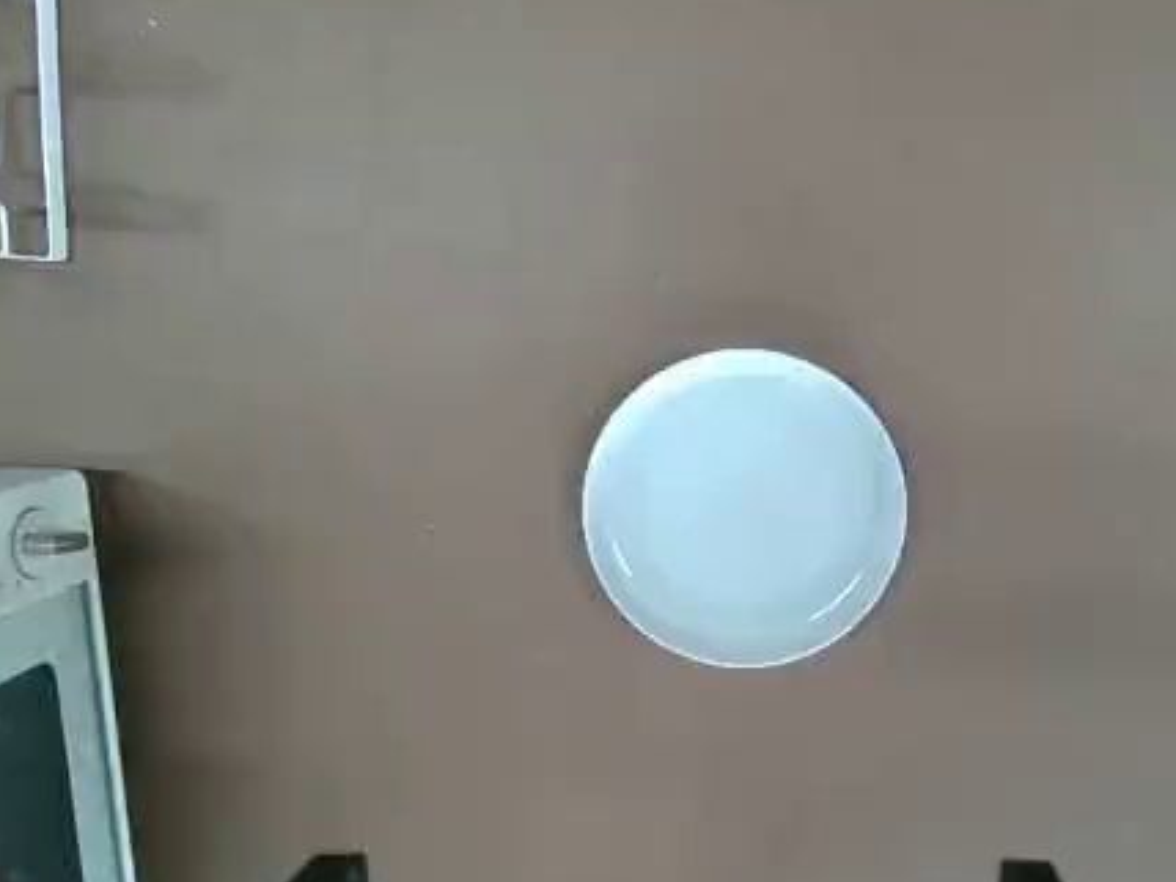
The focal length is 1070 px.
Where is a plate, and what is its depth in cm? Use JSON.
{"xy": [745, 484], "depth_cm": 61.8}
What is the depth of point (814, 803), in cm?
67.0
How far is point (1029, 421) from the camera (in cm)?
62.1
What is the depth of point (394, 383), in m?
0.618
